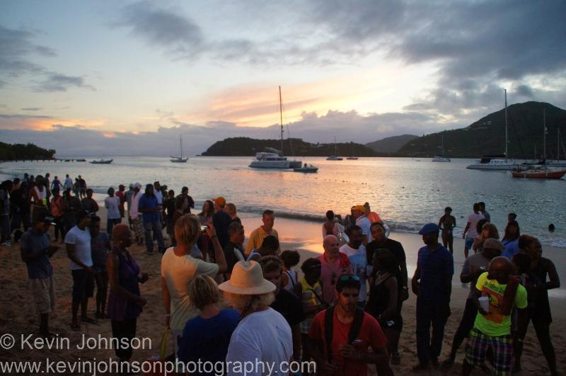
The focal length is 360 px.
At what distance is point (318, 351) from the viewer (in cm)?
287

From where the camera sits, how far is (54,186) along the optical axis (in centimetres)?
2084

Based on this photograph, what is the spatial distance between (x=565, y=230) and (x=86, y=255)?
2376 centimetres

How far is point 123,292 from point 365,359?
8.69 ft

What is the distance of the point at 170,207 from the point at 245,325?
8838 mm

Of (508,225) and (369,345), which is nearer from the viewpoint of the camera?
(369,345)

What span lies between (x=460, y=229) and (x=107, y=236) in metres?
18.3

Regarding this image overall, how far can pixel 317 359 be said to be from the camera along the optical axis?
285cm

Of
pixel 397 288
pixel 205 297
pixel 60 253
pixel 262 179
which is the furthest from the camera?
pixel 262 179

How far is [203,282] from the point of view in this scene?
254cm

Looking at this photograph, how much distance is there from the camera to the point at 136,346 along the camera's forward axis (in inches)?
201

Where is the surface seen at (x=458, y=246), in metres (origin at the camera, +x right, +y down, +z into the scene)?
(6.62, 2.19, 13.73)

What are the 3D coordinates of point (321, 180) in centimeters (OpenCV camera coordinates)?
(688, -126, 6481)

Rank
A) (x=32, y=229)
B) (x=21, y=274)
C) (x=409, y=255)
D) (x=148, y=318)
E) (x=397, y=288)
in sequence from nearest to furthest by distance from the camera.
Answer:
1. (x=397, y=288)
2. (x=32, y=229)
3. (x=148, y=318)
4. (x=21, y=274)
5. (x=409, y=255)

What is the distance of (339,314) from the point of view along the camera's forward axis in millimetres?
2816

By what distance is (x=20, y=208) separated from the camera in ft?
40.0

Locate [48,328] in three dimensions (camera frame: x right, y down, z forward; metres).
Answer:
(-3.38, 2.03, 5.24)

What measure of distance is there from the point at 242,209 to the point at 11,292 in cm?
2196

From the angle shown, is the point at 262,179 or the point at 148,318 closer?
the point at 148,318

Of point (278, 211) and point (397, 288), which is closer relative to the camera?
point (397, 288)

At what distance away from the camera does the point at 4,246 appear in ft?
34.8

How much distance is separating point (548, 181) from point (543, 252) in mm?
56482

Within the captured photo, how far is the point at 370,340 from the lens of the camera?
2758mm
